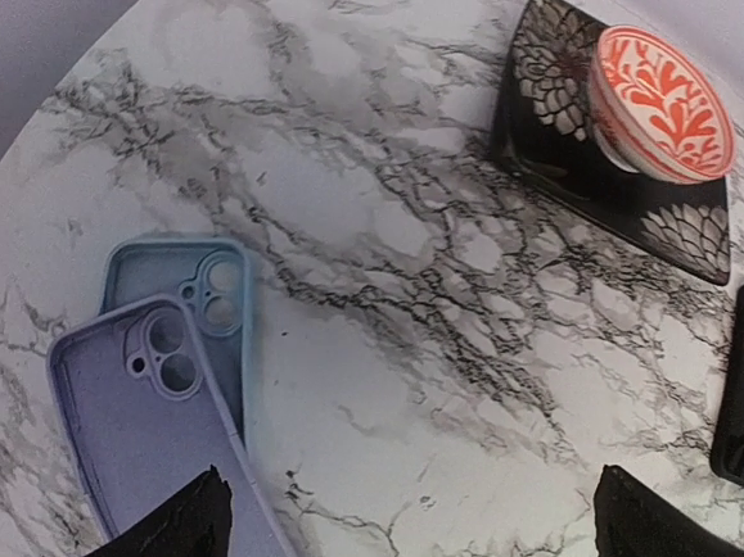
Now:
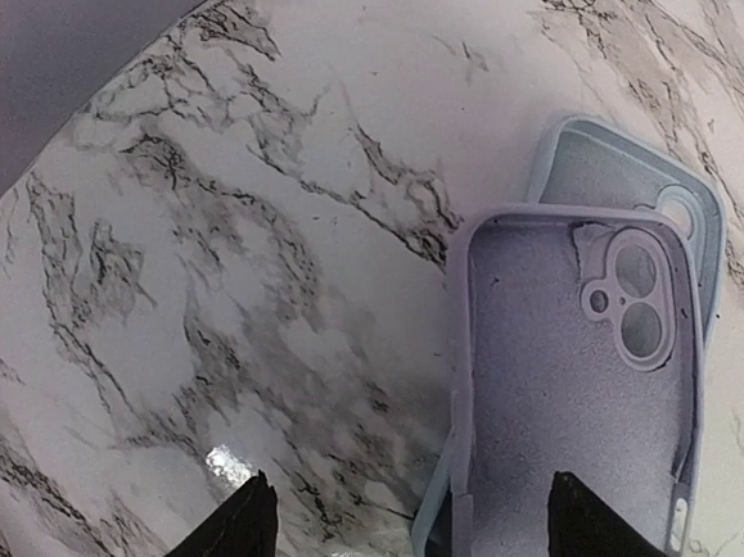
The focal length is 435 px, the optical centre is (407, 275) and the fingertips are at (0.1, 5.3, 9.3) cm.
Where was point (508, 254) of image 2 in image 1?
[81, 356]
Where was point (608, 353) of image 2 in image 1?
[152, 395]
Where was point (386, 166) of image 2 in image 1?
[40, 322]
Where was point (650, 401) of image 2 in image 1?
[195, 418]
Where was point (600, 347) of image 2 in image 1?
[146, 393]
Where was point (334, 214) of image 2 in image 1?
[25, 359]
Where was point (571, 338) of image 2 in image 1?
[126, 393]
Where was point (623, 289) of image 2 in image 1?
[158, 350]
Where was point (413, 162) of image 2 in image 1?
[52, 314]
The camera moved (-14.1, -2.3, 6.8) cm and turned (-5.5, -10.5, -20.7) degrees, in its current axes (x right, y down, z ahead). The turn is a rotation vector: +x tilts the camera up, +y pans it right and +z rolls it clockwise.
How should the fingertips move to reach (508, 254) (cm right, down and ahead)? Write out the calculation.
Match in image 1: (81, 356)
Lens distortion: too large to triangulate
Depth ≈ 10.9 cm
Right of the camera = (x − centre x) × depth ÷ focal length = (508 − 407) × 10.9 ÷ 435 = 2.5 cm
Down from the camera = (y − centre y) × depth ÷ focal length = (254 − 275) × 10.9 ÷ 435 = -0.5 cm
From the fingertips = (right, down, depth) − fingertips = (2.5, -0.5, 10.9) − (0.1, 5.3, 9.3) = (2.4, -5.8, 1.6) cm
Would closing now pinch that exact spot? no
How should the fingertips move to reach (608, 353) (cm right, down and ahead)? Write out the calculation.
Match in image 1: (152, 395)
Lens distortion: too large to triangulate
Depth ≈ 11.0 cm
Right of the camera ≈ 5.5 cm
Down from the camera ≈ 2.1 cm
From the fingertips = (right, down, depth) − fingertips = (5.5, 2.1, 11.0) − (0.1, 5.3, 9.3) = (5.4, -3.2, 1.7) cm
Would closing now pinch that exact spot? no
